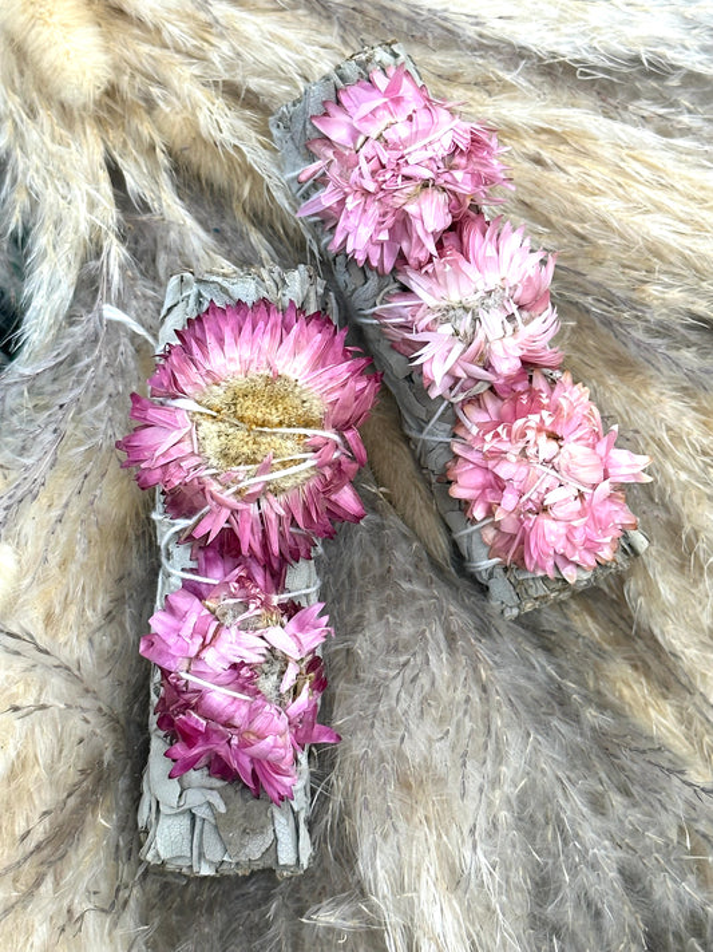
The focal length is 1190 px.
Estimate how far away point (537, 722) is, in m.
0.22
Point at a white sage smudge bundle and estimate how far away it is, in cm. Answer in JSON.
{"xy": [241, 561], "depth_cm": 20.7}
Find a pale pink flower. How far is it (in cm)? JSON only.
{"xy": [254, 429], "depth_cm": 20.0}
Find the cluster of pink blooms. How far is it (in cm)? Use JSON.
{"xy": [472, 323], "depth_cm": 20.8}
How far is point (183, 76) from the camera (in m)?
0.22
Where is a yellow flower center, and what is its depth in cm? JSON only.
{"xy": [257, 425], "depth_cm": 20.0}
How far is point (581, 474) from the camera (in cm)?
21.1
